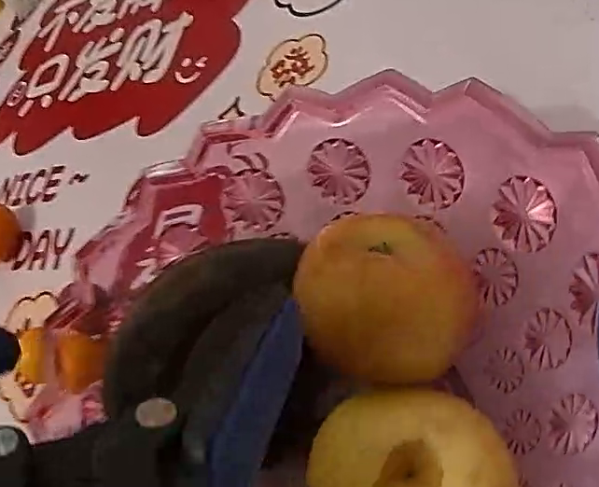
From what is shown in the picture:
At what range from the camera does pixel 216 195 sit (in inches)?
10.36

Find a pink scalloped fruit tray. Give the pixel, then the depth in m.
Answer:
[540,215], 0.196 m

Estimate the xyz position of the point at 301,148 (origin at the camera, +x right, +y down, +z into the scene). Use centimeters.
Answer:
(0.1, -4.1, 25.0)

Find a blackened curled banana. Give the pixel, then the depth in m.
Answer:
[187,309], 0.238 m

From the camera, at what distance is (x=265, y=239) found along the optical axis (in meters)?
0.25

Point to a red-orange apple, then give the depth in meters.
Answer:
(386, 309), 0.185 meters

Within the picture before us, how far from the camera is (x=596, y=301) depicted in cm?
17.8

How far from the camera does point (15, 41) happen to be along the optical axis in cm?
60.9

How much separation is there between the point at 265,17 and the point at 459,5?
14.8cm

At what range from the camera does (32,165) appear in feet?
1.50

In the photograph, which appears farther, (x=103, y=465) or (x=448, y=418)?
(x=448, y=418)

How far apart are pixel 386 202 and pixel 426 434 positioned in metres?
0.11

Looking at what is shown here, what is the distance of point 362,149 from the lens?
239 millimetres

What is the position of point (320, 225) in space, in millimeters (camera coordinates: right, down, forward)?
(9, -8, 258)

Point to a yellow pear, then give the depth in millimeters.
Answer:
(409, 479), 169 millimeters

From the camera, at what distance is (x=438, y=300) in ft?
0.61

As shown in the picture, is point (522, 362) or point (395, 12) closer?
point (522, 362)

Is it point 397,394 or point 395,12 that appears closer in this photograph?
point 397,394

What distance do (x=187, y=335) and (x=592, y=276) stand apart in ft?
0.53

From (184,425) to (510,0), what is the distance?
313 millimetres

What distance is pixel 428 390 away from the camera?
7.44 inches
